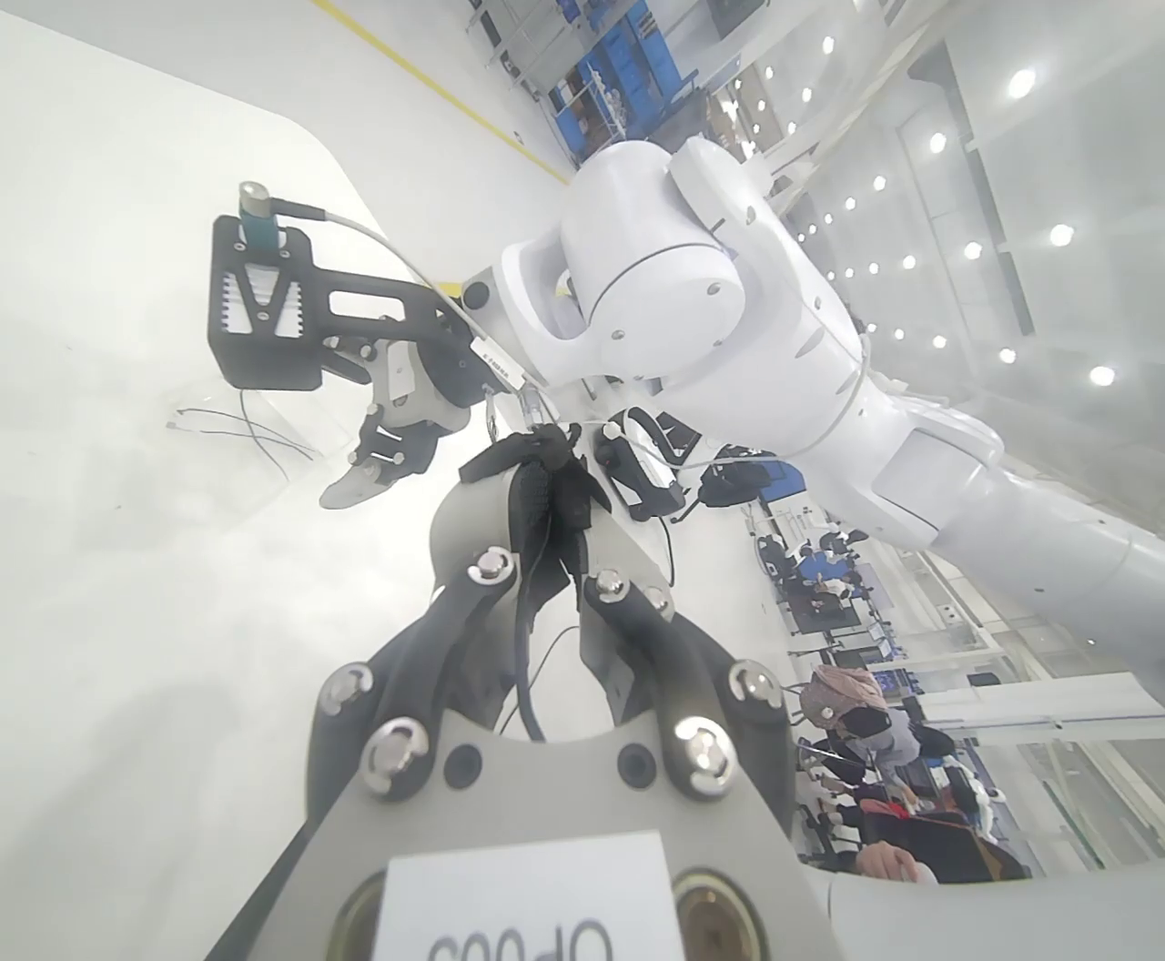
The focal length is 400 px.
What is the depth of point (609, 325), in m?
0.188
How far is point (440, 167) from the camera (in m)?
2.372
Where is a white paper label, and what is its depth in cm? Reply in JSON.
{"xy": [584, 899], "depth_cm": 4.6}
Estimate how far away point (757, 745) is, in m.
0.065
